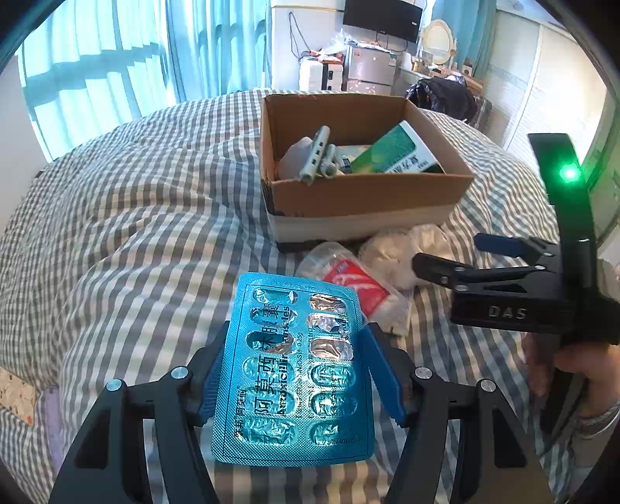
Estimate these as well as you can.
**Question:** how far is the point at <266, 354> from the point at <142, 128> in real life
a) 122.5 cm
b) 59.9 cm
**Answer:** b

**Question:** Say the depth of the point at <142, 128>.
a) 20.3 cm
b) 40.1 cm
**Answer:** b

**Question:** Roughly how far is the point at <504, 221> from the point at <194, 373> in the actual scene?
a) 23.2 cm
b) 41.9 cm
**Answer:** b

**Question:** How far does the camera sit from the point at <504, 221>?
a) 96.7 cm
b) 26.7 cm
c) 50.9 cm
d) 184.0 cm
**Answer:** b

